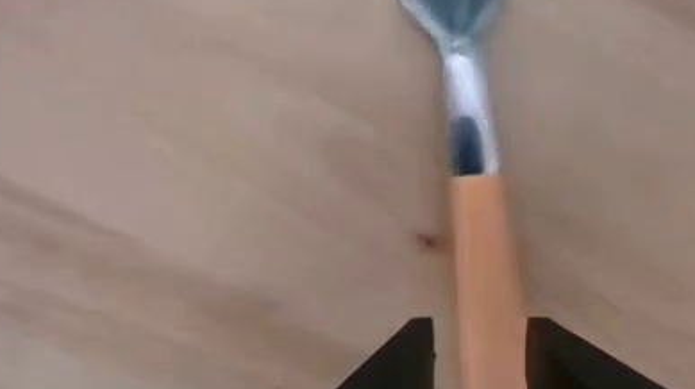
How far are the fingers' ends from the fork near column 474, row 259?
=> About 1.8 cm straight-line.
